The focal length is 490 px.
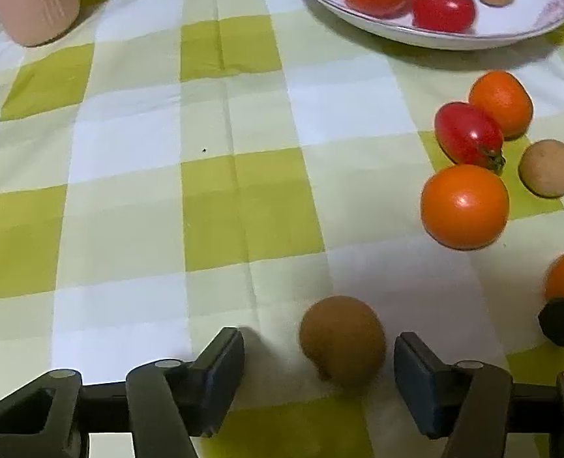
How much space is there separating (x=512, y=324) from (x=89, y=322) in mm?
164

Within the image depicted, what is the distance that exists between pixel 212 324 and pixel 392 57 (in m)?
0.174

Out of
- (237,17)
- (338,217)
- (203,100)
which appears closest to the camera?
(338,217)

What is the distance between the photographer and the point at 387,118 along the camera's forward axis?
0.230 metres

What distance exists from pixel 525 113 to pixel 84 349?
0.712ft

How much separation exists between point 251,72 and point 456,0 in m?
0.119

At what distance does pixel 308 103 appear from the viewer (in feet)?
0.780

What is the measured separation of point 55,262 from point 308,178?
116 mm

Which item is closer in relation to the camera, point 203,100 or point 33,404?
point 33,404

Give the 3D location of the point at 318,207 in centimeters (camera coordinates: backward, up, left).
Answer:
(-20.4, 0.9, -1.5)

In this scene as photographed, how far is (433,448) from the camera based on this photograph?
148 millimetres

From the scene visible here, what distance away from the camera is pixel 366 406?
0.157 m

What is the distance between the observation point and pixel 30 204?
21.1cm

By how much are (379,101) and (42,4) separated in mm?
220

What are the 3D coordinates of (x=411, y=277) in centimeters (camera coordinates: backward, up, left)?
(-18.4, -1.9, -5.0)

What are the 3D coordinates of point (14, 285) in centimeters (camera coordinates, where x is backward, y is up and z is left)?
(-18.8, -2.4, 11.6)

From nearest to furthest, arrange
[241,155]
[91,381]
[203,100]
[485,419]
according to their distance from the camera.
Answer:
[485,419] < [91,381] < [241,155] < [203,100]

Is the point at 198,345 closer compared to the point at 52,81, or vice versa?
the point at 198,345

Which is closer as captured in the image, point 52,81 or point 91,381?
point 91,381

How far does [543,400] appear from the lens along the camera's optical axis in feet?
0.272

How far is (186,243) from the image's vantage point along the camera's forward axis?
0.645 feet

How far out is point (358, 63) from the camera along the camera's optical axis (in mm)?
252

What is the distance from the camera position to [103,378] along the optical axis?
0.543ft
